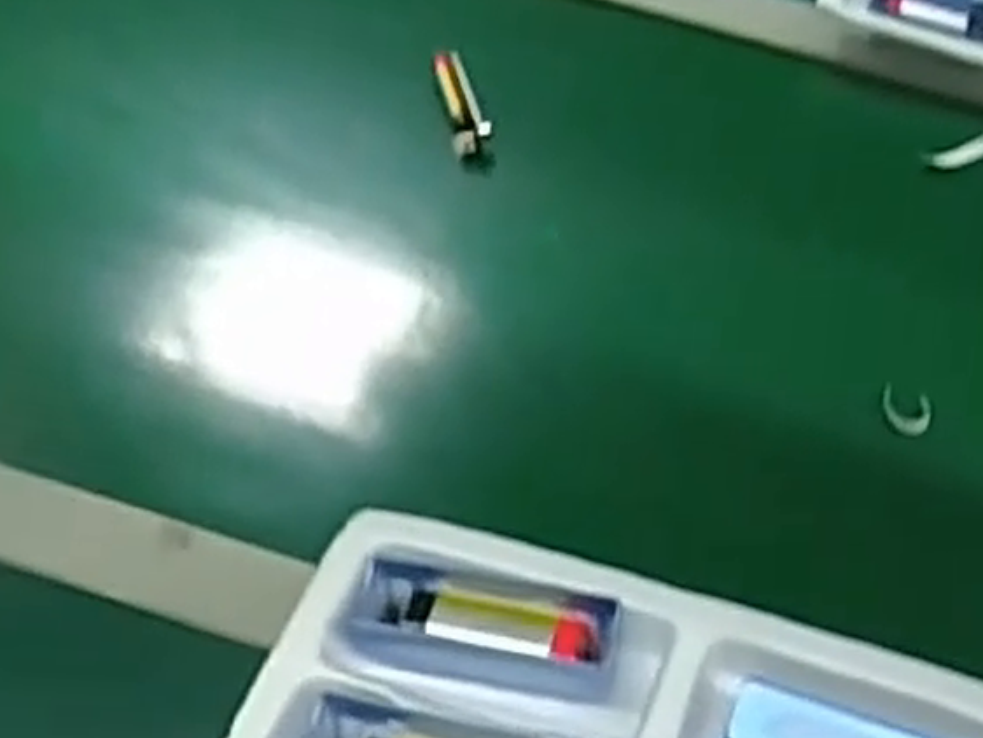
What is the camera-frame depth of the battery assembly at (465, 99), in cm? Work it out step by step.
Opposite edges: (449, 50), (479, 161)
True span across the view ≈ 6.1 cm
Span in pixels = sqrt((479 - 449)^2 + (161 - 50)^2) = 115 px
Focal length ≈ 1380 px
Distance from the camera = focal length * true span / span in pixels = 1380 * 6.1 / 115 = 73.2 cm
